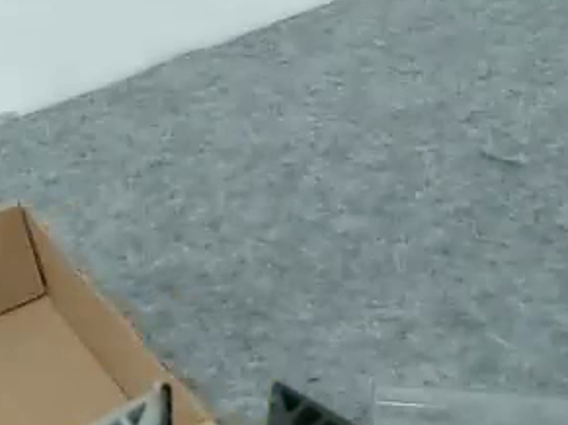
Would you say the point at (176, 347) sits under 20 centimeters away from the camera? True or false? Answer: false
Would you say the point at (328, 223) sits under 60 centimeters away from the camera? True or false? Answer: true
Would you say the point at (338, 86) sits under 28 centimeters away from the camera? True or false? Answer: false
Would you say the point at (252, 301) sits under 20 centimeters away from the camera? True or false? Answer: false
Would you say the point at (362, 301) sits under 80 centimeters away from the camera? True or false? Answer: true
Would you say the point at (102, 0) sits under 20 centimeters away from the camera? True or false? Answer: false
